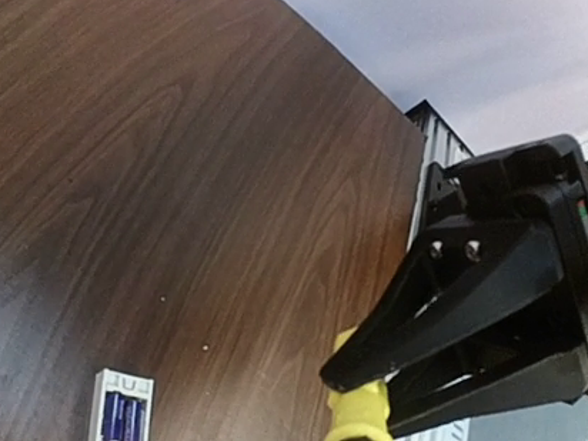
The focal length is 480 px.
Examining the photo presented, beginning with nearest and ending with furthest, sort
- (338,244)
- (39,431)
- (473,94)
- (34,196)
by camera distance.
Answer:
(39,431), (34,196), (338,244), (473,94)

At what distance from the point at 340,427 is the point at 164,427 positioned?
0.188 meters

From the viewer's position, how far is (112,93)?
0.346 metres

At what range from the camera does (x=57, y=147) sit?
0.982 ft

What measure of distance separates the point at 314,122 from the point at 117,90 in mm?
211

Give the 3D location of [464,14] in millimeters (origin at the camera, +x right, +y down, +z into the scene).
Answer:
(217, -273, 565)

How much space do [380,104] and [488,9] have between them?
0.196m

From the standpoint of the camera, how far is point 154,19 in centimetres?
41.0

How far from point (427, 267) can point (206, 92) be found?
300mm

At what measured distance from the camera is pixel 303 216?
41.8cm

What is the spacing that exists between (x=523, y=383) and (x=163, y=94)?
13.44 inches

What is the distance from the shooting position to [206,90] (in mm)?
411

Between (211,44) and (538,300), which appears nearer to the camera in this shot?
(538,300)

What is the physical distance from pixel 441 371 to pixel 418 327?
0.079ft

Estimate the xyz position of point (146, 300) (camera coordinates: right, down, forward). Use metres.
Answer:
(-0.095, 0.049, 0.294)

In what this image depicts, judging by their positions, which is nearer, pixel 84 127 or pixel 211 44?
pixel 84 127

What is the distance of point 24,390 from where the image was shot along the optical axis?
22.2 centimetres

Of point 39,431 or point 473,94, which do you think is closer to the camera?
point 39,431

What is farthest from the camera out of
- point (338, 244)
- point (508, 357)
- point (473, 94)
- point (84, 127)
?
point (473, 94)

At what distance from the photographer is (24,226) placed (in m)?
0.263

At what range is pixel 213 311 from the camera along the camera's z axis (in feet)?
1.054

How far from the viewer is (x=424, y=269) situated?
0.171 meters

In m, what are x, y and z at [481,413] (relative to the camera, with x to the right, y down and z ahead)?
(0.058, 0.059, 0.132)
